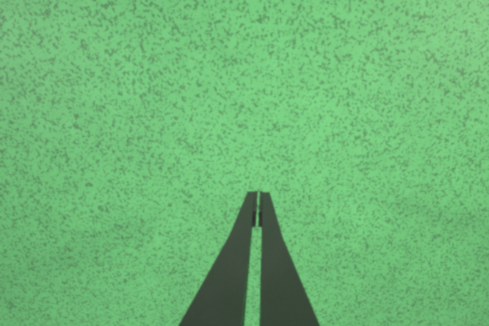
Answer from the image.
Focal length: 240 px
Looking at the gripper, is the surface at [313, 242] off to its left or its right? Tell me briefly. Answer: Confirmed: right.
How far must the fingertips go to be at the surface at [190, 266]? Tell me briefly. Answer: Estimated at 11.0 cm.
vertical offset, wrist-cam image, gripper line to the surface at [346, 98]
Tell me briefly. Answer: 5.1 cm up.
